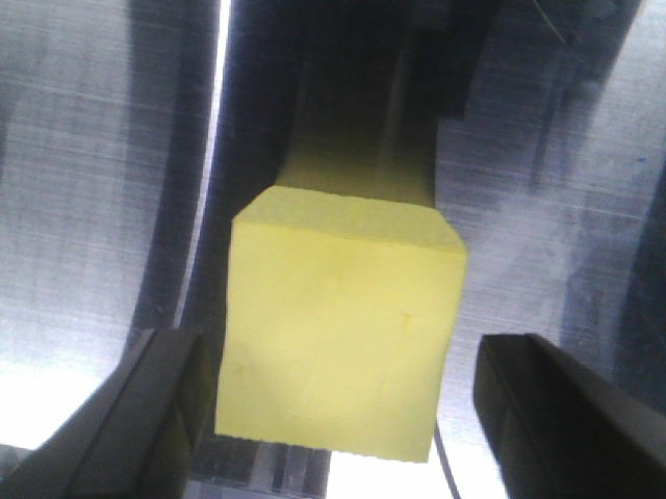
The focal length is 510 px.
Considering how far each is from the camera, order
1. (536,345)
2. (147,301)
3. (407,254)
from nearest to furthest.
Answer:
(536,345) < (407,254) < (147,301)

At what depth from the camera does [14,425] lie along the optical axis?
20.6 cm

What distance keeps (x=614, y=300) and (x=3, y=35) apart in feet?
0.732

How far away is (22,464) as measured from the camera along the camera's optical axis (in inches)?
2.78

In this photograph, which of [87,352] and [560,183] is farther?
[87,352]

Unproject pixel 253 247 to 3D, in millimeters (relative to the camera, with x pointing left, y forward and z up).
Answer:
(19, 126, -4)

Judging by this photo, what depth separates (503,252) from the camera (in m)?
0.175

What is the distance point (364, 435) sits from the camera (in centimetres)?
13.0

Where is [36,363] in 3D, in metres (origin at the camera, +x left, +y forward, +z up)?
(0.113, 0.199, -0.050)

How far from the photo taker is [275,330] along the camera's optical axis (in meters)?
0.126

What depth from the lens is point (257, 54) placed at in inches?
6.51

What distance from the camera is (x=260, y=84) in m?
0.167

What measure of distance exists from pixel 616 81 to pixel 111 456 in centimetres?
16.6

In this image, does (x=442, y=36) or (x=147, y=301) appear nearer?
(x=442, y=36)

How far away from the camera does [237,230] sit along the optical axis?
0.414 ft

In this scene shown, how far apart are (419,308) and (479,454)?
0.098 m

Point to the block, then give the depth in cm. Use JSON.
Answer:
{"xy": [338, 342], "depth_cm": 12.6}

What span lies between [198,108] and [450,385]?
131mm
